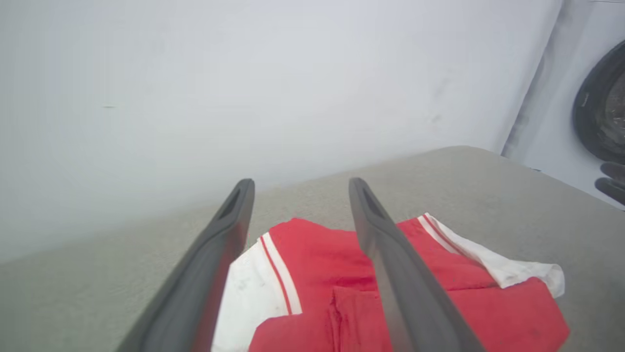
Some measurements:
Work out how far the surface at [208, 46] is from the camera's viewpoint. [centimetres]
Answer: 43.3
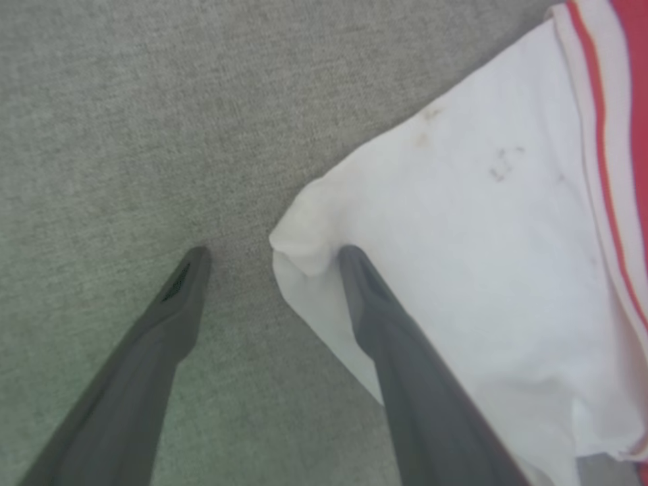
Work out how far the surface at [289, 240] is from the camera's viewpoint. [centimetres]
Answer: 10.0
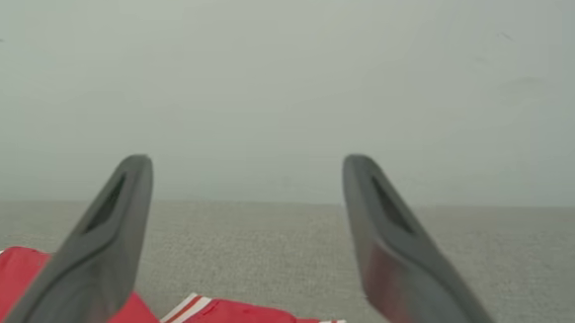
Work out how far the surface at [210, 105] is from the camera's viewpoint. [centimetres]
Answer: 59.8
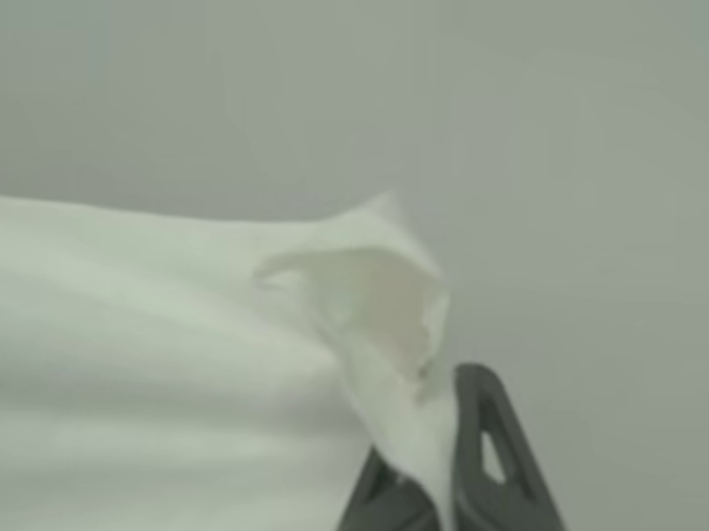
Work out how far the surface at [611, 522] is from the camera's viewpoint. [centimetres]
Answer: 46.1
